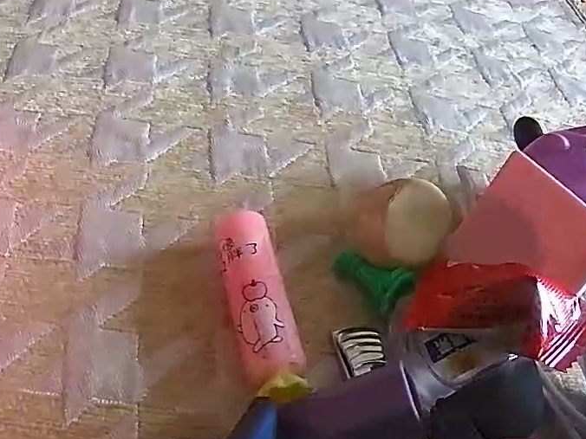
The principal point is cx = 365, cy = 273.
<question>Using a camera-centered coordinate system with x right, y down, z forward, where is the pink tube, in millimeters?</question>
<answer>(-26, 11, 174)</answer>
